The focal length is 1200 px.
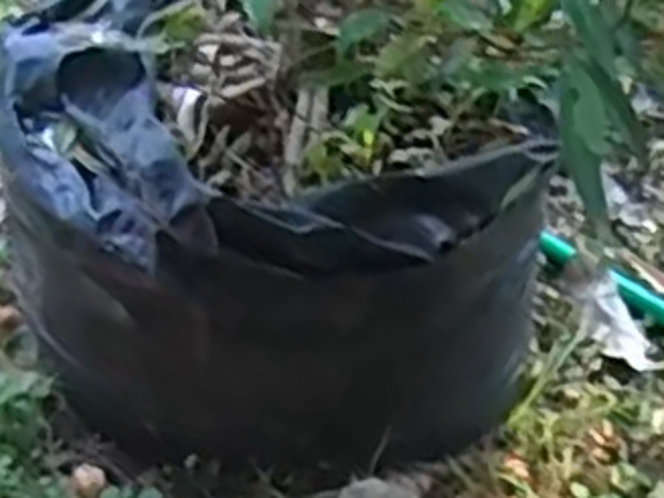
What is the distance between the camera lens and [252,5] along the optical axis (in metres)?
0.462

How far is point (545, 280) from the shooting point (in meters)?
1.047

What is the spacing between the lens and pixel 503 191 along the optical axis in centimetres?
76.4

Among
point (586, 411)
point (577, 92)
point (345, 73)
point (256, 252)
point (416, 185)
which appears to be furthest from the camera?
point (586, 411)

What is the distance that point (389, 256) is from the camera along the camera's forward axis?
71.7 centimetres

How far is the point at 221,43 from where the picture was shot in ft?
2.842

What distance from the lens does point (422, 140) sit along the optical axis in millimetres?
787

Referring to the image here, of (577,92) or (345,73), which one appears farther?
(345,73)

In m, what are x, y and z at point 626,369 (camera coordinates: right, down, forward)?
(0.234, 0.096, 0.978)

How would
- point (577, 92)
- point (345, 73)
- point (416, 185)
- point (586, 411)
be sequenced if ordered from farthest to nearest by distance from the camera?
point (586, 411) > point (345, 73) > point (416, 185) > point (577, 92)

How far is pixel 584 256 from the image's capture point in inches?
42.15

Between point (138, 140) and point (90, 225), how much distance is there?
0.214ft

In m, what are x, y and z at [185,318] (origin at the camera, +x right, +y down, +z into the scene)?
(-0.086, 0.041, 0.703)

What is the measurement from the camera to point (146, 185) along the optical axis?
2.183ft

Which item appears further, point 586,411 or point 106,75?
point 586,411

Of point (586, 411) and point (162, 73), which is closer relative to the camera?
point (162, 73)

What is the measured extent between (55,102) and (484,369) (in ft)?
1.158

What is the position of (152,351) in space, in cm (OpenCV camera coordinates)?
(-11.4, 6.5, 76.0)

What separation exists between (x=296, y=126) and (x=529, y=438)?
293mm

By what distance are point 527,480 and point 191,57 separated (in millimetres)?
384

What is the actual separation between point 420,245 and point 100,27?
297mm

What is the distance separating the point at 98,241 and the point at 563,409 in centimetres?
40.3

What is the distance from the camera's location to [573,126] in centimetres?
44.2
